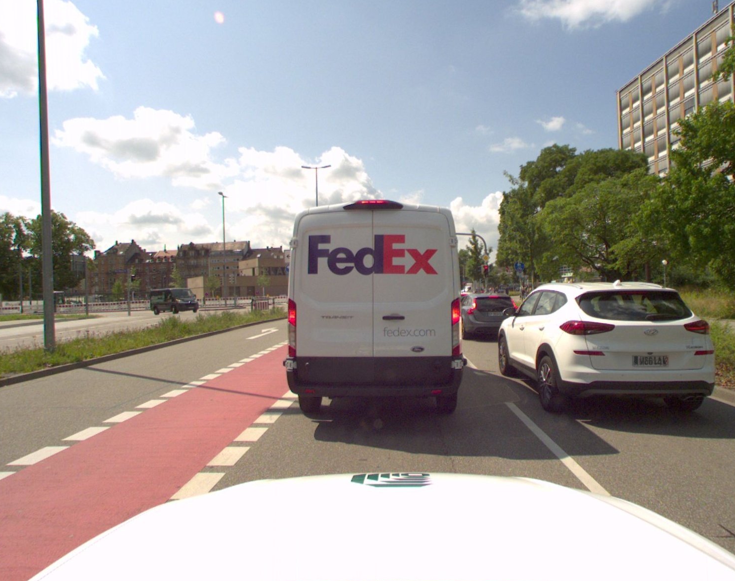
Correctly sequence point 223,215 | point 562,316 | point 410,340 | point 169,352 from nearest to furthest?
point 410,340 < point 562,316 < point 169,352 < point 223,215

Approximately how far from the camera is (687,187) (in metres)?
17.1

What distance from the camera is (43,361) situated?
10018 mm

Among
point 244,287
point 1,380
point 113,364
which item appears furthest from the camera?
point 244,287

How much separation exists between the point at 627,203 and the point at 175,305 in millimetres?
34151

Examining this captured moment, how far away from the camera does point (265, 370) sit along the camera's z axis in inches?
377

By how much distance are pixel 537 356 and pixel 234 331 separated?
1463 centimetres

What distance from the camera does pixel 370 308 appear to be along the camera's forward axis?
531 cm

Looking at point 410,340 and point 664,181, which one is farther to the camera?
point 664,181

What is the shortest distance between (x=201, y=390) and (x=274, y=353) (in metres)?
4.44

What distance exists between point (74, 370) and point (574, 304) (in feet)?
30.9

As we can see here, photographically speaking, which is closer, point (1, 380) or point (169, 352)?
point (1, 380)

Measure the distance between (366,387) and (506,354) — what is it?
4266 mm

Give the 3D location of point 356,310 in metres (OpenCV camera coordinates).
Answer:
(-0.11, 0.22, 5.31)

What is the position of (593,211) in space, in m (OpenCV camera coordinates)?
(13.77, -4.76, 28.69)

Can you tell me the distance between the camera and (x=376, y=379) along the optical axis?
5.20 meters

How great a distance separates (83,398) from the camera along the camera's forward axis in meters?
7.24

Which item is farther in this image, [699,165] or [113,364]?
[699,165]

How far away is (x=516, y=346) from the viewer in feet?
25.5

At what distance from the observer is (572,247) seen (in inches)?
1302

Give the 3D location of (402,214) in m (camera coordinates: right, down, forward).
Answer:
(0.40, -0.84, 5.36)

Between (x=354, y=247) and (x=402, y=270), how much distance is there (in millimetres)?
600

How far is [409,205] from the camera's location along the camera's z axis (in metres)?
5.58
